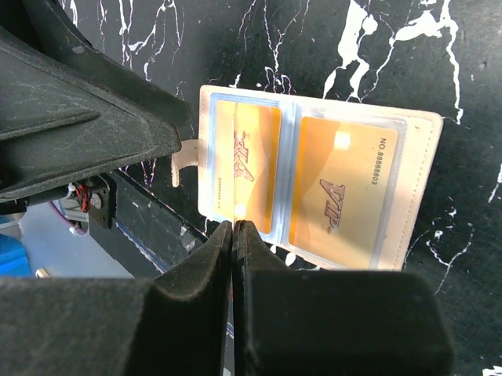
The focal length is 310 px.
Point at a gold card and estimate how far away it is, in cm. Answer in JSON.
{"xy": [343, 158], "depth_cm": 16.9}
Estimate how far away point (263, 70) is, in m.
0.195
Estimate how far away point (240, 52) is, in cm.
20.2
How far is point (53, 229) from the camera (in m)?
0.518
